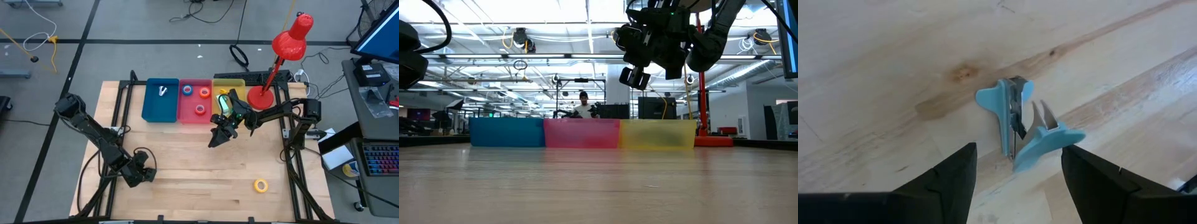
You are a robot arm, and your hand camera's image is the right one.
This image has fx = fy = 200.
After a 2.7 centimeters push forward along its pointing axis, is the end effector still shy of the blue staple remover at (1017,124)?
no
